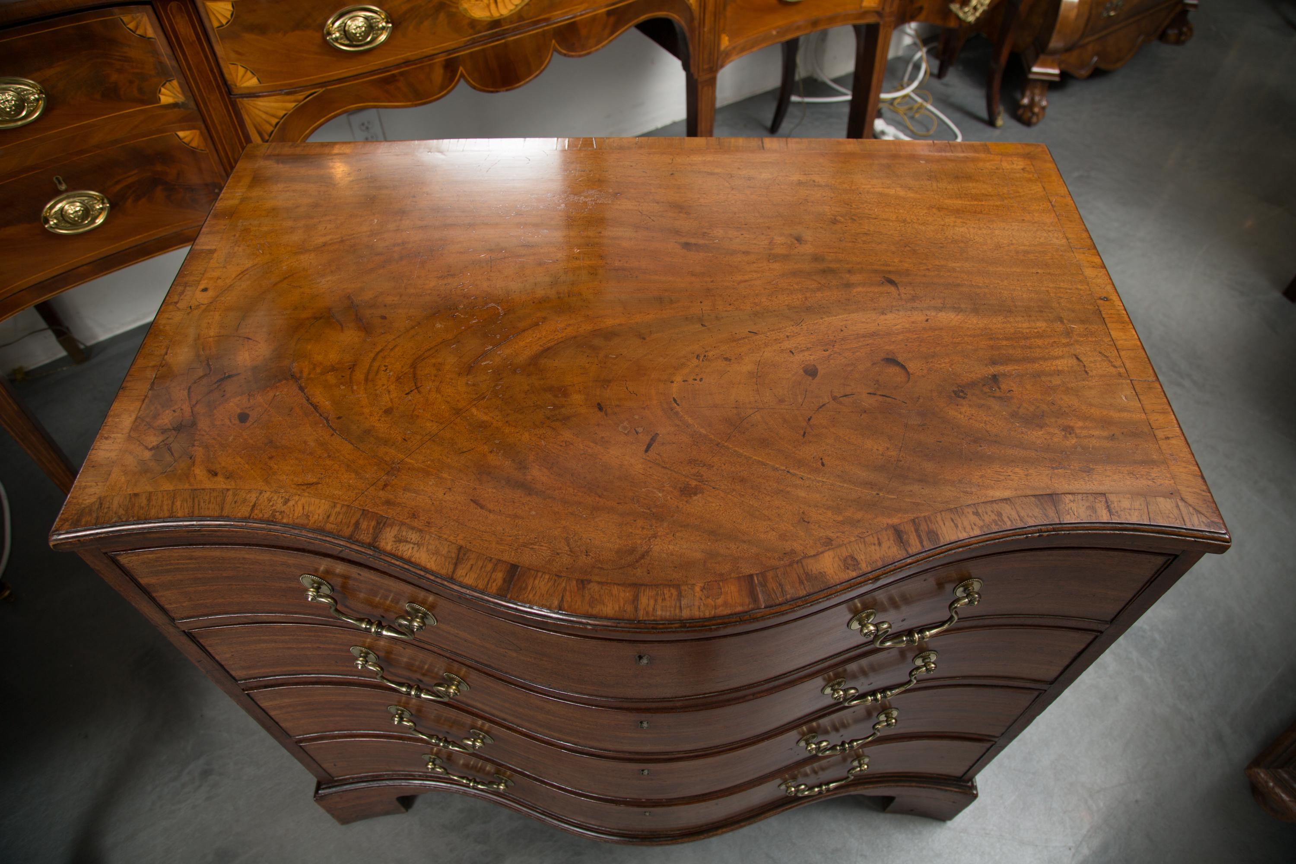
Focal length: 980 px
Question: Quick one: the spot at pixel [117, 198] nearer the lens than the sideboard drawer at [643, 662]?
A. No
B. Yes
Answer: A. No

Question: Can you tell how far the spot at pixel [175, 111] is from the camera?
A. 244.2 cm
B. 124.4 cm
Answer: B. 124.4 cm

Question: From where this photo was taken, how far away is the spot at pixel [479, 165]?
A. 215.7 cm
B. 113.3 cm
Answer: B. 113.3 cm

